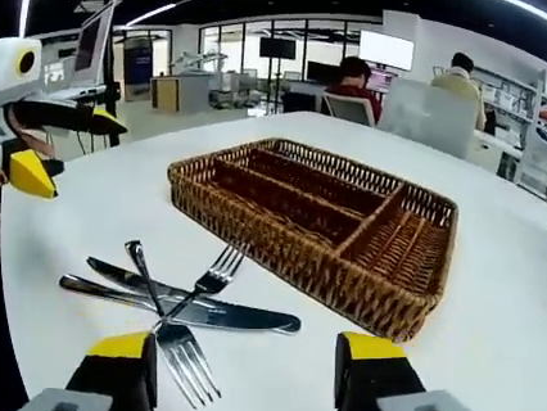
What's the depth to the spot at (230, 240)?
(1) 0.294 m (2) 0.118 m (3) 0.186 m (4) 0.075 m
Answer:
1
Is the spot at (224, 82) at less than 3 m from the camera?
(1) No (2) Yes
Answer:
1
